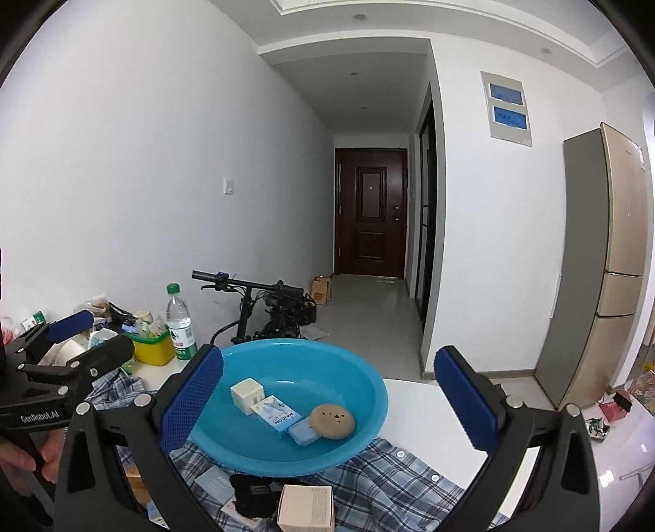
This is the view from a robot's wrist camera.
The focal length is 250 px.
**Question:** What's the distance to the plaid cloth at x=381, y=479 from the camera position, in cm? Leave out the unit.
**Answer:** 28.3

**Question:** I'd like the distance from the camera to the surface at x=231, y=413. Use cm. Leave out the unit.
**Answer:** 41.6

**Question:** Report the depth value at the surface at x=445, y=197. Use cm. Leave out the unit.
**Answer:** 132.8

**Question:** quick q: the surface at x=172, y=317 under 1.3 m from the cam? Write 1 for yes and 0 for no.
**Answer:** 1

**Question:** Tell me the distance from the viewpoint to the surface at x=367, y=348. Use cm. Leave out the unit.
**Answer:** 209.0

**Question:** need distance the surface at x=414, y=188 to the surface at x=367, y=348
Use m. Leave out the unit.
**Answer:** 2.254

